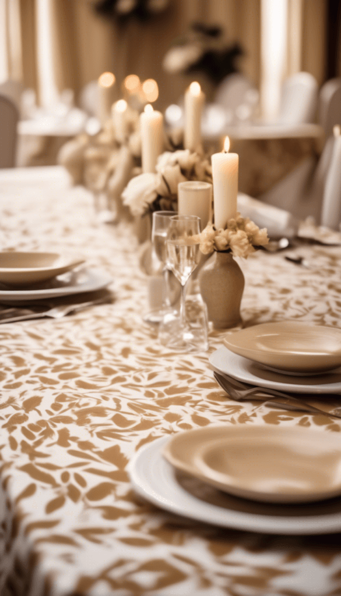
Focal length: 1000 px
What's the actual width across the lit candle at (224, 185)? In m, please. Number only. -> 0.04
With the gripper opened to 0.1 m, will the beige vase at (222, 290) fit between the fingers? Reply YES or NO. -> YES.
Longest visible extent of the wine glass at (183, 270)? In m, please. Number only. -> 0.20
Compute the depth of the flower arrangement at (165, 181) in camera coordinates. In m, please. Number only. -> 1.64
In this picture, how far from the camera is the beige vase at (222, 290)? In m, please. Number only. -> 1.53
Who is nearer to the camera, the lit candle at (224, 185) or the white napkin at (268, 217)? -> lit candle
